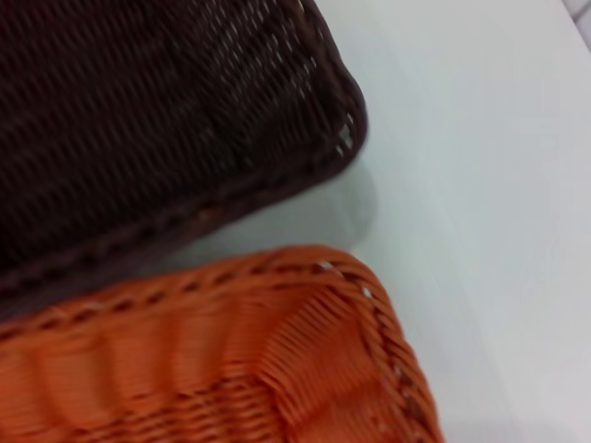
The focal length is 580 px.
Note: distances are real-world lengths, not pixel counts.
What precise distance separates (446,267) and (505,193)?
0.068 meters

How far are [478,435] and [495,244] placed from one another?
0.115 m

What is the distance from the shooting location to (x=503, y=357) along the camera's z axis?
0.351m

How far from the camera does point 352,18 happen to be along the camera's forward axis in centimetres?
40.0

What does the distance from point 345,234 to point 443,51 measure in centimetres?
15.5

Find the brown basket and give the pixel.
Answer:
[130,113]

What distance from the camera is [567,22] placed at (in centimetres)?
44.2

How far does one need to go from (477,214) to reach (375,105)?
95 millimetres

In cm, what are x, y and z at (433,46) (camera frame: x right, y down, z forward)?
(9.6, -12.1, 40.7)

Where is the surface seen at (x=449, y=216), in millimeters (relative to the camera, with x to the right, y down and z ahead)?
(97, -3, 369)

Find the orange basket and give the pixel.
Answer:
[226, 374]

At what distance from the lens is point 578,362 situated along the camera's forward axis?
360 millimetres

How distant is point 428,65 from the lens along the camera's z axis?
40.1 centimetres

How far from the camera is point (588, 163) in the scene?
40.6 centimetres

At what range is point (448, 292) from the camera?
35.5cm

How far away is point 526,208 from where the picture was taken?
38.4cm
